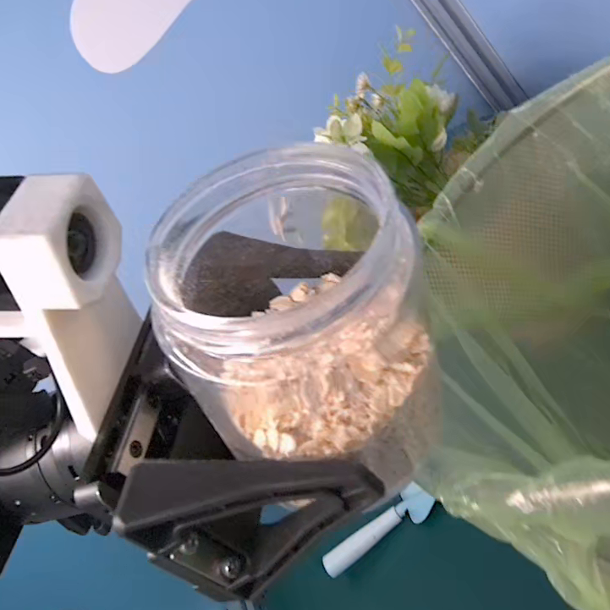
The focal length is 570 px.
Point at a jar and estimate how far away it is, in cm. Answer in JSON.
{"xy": [283, 266], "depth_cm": 19.1}
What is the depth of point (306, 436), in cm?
17.3
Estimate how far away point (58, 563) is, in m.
0.708
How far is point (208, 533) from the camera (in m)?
0.189
